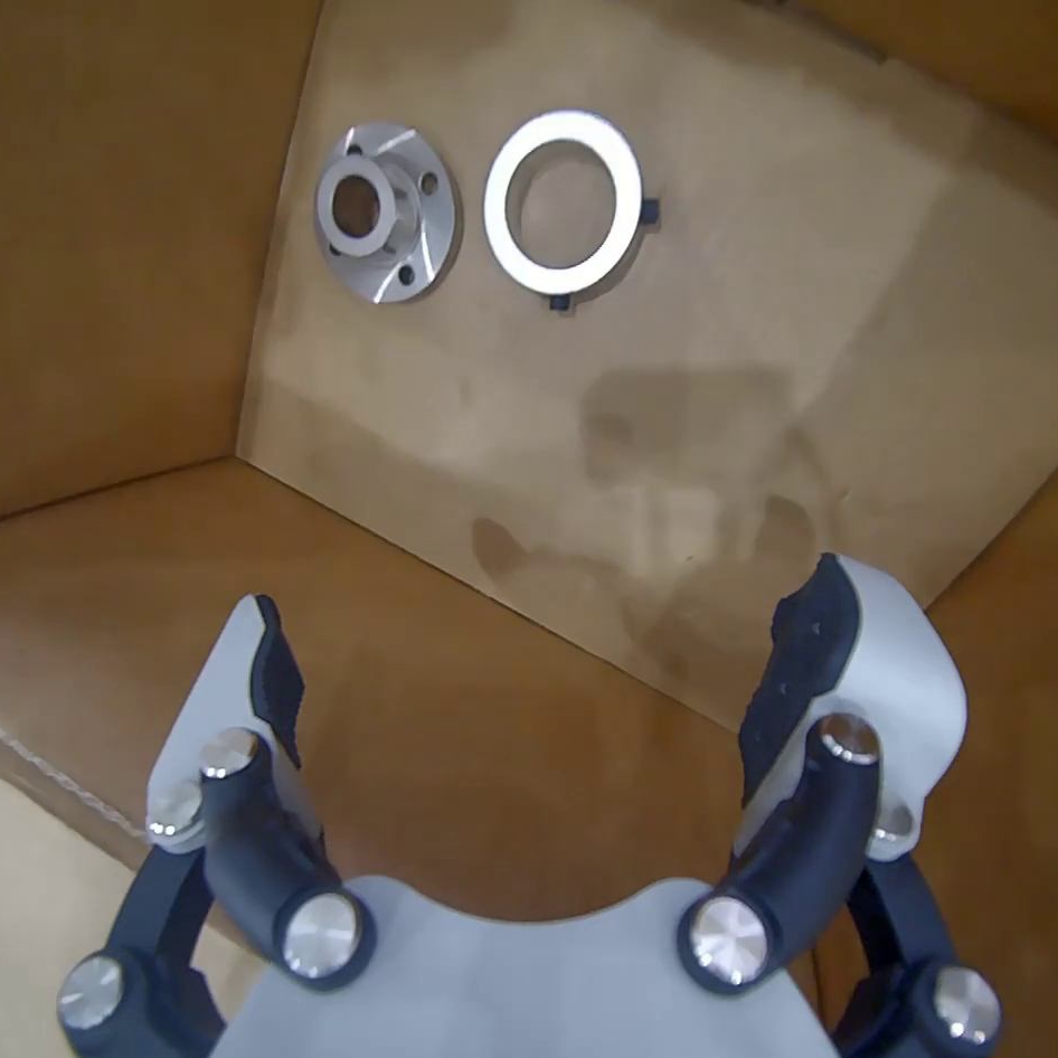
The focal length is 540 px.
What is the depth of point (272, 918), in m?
0.062
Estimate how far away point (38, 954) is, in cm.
11.3
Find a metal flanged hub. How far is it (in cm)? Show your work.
Position in the image: (384, 207)
Opposite edges: (315, 221), (454, 203)
Size in pixels = √((454 − 315)² + (221 − 203)²) = 140 px
Actual size ≈ 4.7 cm
Distance from the camera = focal length × actual size ÷ size in pixels = 540 × 4.7 ÷ 140 = 18.1 cm
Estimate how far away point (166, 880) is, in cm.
7.4
